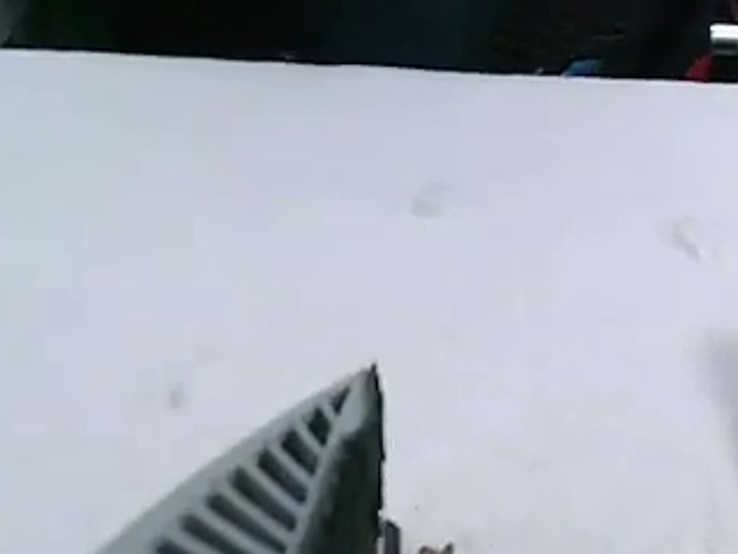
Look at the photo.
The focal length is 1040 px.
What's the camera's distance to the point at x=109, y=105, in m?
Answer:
0.533
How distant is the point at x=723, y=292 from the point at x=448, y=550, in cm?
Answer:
18.8
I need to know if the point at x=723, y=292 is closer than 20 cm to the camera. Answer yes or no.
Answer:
no
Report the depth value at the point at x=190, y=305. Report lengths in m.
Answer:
0.442
